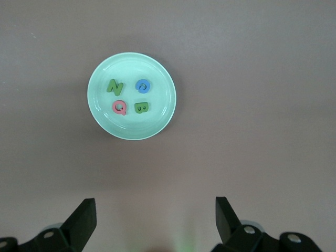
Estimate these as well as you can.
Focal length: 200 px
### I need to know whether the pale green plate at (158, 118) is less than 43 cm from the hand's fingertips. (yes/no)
Yes

